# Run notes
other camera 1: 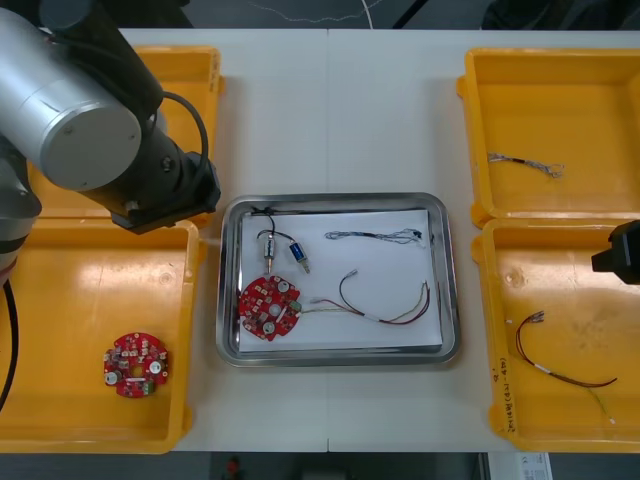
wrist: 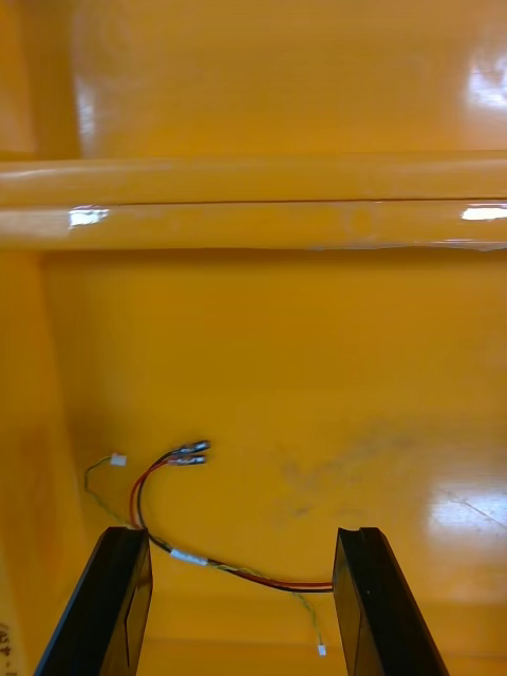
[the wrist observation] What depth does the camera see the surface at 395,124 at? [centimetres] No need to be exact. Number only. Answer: 19
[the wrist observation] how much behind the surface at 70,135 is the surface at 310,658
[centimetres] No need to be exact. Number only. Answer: 8
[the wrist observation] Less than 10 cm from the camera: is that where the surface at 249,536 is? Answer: No.
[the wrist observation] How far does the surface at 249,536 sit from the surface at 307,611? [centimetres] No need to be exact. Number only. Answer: 7
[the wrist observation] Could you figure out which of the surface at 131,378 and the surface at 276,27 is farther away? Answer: surface at 131,378
